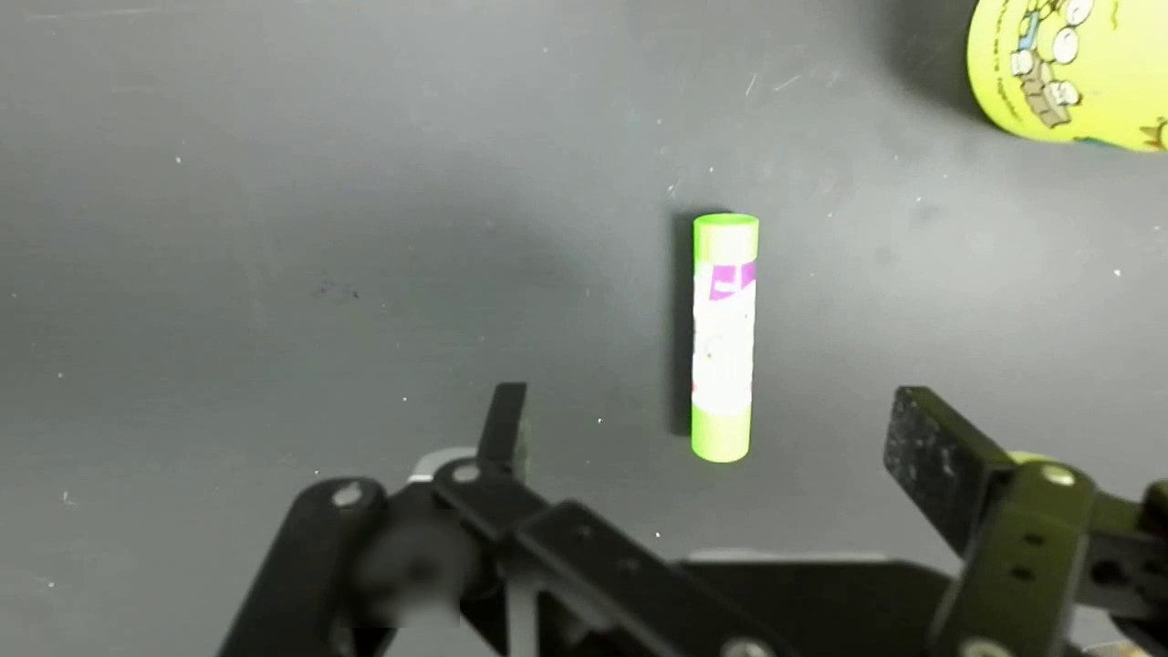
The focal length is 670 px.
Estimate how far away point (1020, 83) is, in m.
0.253
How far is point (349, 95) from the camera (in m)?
0.259
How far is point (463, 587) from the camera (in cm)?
11.6
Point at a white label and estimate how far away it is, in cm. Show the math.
Position in the image: (724, 365)
Endpoints: (694, 337), (753, 338)
Span in pixels = √((753 − 694)² + (338 − 337)²) = 59 px
True span ≈ 2.4 cm
Distance = focal length × true span / span in pixels = 670 × 2.4 / 59 = 27.3 cm
